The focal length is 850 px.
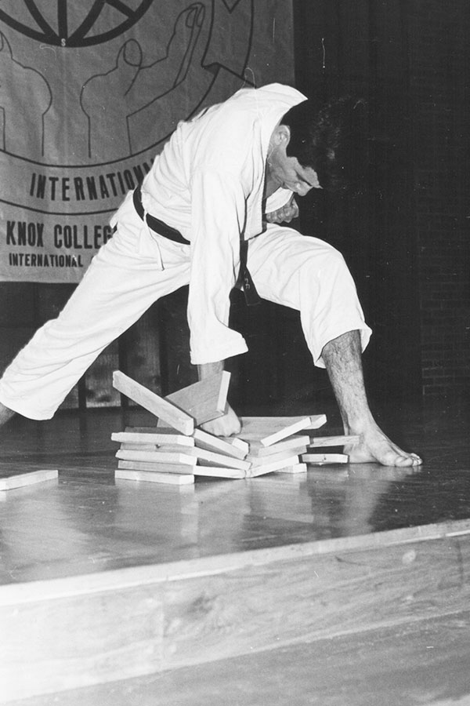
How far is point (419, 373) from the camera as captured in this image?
667cm

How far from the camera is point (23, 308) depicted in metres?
5.82

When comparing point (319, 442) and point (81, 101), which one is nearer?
point (319, 442)

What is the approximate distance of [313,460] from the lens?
240 cm

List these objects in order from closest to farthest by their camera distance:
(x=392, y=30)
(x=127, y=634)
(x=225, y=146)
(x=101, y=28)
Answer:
(x=127, y=634) < (x=225, y=146) < (x=101, y=28) < (x=392, y=30)

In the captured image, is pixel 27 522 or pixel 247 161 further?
pixel 247 161

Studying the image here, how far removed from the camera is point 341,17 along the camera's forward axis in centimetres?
634

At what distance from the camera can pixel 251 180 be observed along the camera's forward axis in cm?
224

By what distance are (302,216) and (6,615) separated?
550 cm

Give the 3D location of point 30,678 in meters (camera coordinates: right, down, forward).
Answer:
(-0.27, 0.44, 1.14)

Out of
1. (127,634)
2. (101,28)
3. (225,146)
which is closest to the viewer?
(127,634)

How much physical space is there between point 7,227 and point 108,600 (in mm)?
3958

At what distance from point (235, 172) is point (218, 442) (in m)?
0.69

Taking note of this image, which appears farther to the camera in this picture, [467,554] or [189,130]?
[189,130]

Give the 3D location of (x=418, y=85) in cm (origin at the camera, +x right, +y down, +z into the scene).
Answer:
(142, -207, 661)

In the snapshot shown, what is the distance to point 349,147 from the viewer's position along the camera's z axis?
217cm

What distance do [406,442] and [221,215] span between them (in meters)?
1.37

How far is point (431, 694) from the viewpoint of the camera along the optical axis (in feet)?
3.86

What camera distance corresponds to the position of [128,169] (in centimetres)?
508

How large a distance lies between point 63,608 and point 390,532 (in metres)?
0.56

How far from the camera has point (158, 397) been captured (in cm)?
227

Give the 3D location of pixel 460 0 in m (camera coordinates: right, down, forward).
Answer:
(1.78, -2.79, 6.75)

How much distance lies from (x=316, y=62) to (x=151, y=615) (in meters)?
5.74
